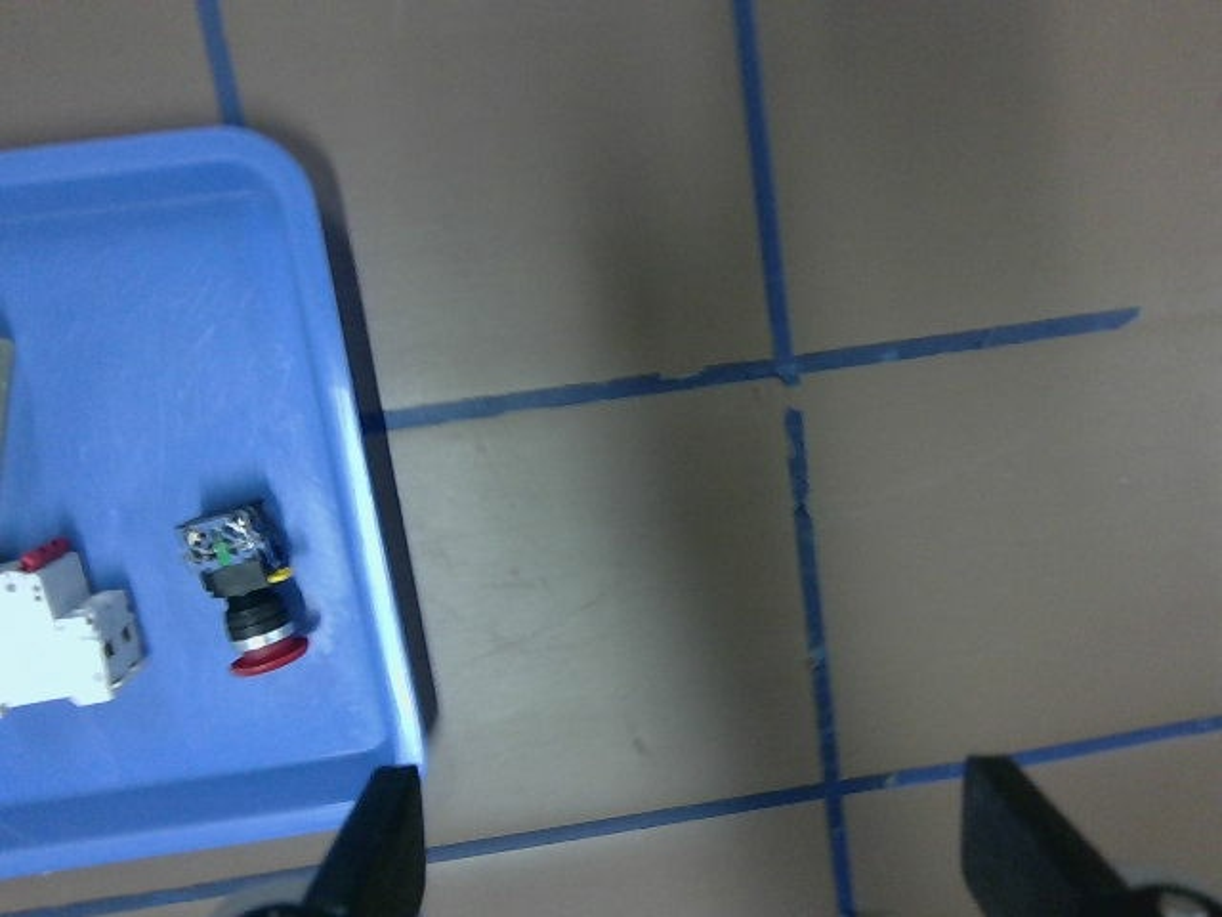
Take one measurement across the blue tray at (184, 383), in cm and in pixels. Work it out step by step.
True size ~ 32.4 cm
Opposite edges: (128, 141), (216, 844)
Size in the image = sqrt((216 - 128)**2 + (844 - 141)**2) = 708 px
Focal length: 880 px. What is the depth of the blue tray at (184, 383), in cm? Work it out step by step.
Distance from the camera = focal length * true size / size in the image = 880 * 32.4 / 708 = 40.3 cm
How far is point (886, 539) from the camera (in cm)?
44.9
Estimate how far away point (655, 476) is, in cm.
43.1
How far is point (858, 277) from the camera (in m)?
0.42
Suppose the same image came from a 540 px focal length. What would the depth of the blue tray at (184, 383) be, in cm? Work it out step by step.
Distance from the camera = focal length * true size / size in the image = 540 * 32.4 / 708 = 24.7 cm
